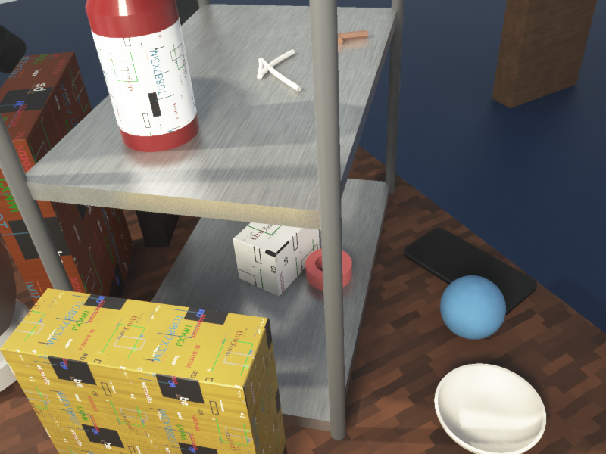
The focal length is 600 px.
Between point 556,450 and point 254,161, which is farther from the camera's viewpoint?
point 556,450

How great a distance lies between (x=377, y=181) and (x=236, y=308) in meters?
0.307

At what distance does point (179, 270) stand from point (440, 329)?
0.324 meters

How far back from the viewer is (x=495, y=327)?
2.048 ft

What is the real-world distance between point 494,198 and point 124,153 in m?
2.000

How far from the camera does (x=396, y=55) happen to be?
0.745 metres

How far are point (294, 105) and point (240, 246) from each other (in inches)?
8.32

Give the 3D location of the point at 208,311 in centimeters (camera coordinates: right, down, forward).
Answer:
(-6.6, 5.9, 41.8)

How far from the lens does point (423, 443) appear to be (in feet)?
1.850

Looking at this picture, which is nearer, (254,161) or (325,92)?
(325,92)

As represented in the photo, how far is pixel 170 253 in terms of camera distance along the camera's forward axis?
2.625ft

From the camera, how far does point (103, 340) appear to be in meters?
0.403

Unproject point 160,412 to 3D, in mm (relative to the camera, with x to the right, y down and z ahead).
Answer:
(-97, 125, 406)

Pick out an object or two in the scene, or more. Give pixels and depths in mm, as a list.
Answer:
- bowl [489,409]: 584 mm
- ball [473,307]: 615 mm
- phone [468,260]: 745 mm
- hex key [351,35]: 644 mm

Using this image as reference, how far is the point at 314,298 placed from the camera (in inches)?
27.45

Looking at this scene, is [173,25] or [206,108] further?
[206,108]

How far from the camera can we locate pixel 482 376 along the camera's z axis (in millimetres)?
601

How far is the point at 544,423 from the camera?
54.5 cm
